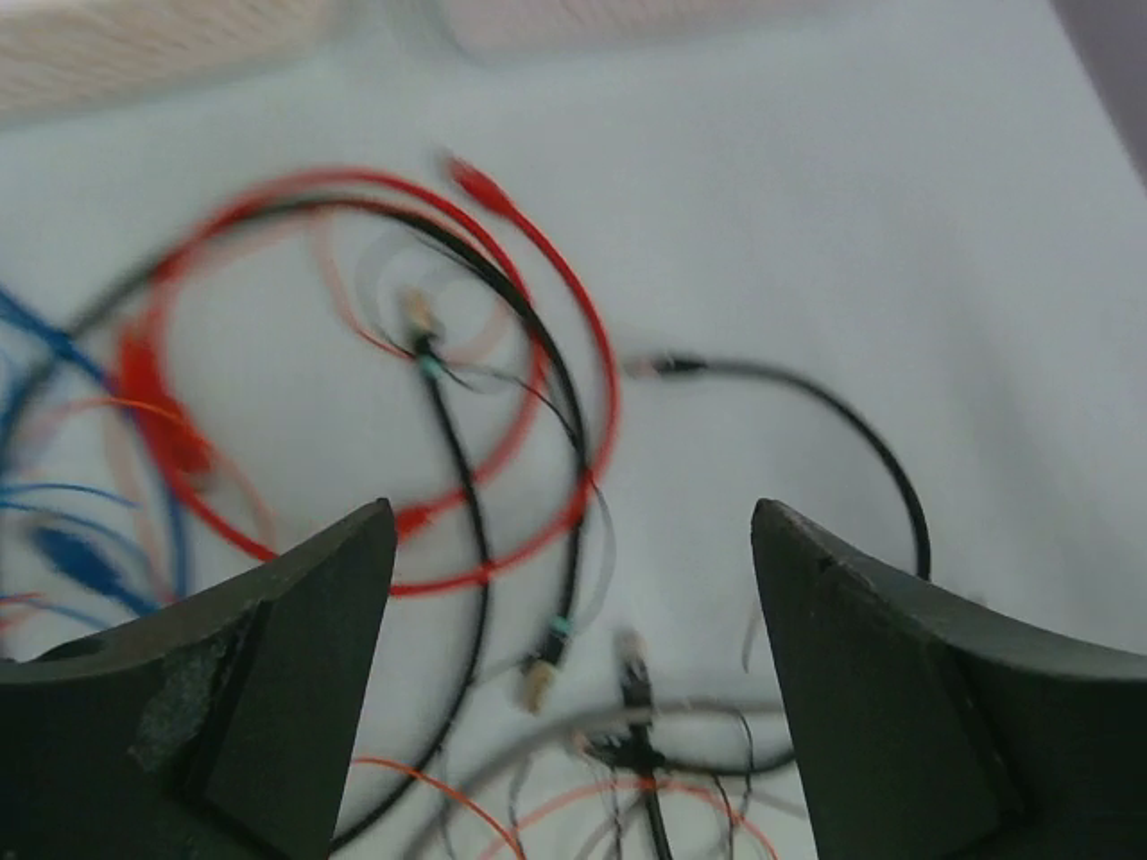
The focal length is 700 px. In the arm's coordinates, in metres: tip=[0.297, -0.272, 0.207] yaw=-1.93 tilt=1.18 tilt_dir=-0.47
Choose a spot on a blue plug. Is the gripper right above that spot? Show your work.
Blue plug: at (74, 556)
Going straight down, the gripper lands at: (469, 584)
Error right in the image ≈ -0.159 m
Error up in the image ≈ 0.008 m
Image right, in the arm's axes = (cos(yaw), sin(yaw)) = (cos(-1.93), sin(-1.93)) = (-0.352, -0.936)
Image up, in the arm's axes = (-sin(yaw), cos(yaw)) = (0.936, -0.352)
Move = error right × image right + error up × image up = -0.159 × (-0.352, -0.936) + 0.008 × (0.936, -0.352) = (0.063, 0.146) m
New position = tip + move = (0.297, -0.272) + (0.063, 0.146) = (0.360, -0.126) m
Length of the move = √(0.063² + 0.146²) = 0.159 m
Lined up (within 0.02 m)? 0.159 ≥ 0.02, so no
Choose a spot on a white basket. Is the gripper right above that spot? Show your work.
White basket: at (65, 49)
Going straight down, the gripper lands at: (469, 584)
Error right in the image ≈ -0.177 m
Error up in the image ≈ 0.205 m
Image right, in the arm's axes = (cos(yaw), sin(yaw)) = (cos(-1.93), sin(-1.93)) = (-0.352, -0.936)
Image up, in the arm's axes = (-sin(yaw), cos(yaw)) = (0.936, -0.352)
Move = error right × image right + error up × image up = -0.177 × (-0.352, -0.936) + 0.205 × (0.936, -0.352) = (0.254, 0.094) m
New position = tip + move = (0.297, -0.272) + (0.254, 0.094) = (0.551, -0.178) m
Length of the move = √(0.254² + 0.094²) = 0.271 m
Lined up (within 0.02 m)? 0.271 ≥ 0.02, so no
